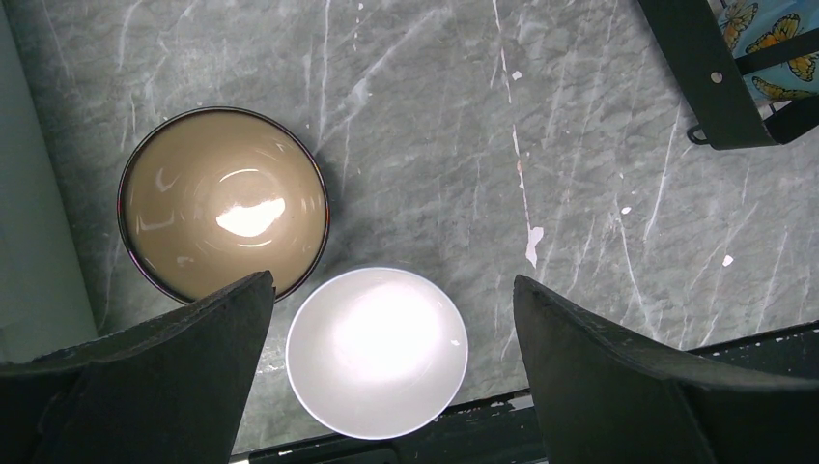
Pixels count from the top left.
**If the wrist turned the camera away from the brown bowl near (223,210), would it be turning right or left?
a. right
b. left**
a

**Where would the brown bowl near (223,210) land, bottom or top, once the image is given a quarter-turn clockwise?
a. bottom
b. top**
b

